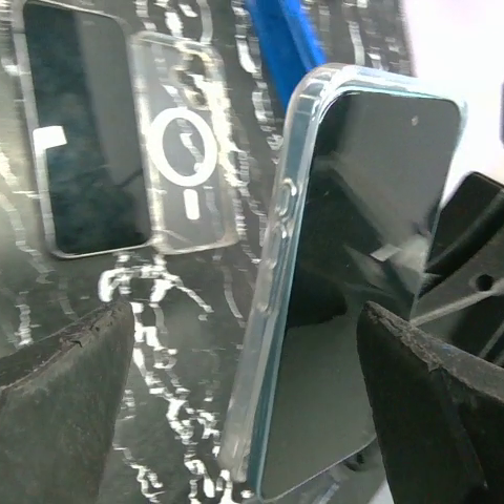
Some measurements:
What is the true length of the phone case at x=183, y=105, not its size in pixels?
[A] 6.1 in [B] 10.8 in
A

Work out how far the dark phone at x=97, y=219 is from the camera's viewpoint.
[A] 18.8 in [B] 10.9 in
B

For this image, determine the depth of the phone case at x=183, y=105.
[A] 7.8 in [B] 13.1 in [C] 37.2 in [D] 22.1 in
B

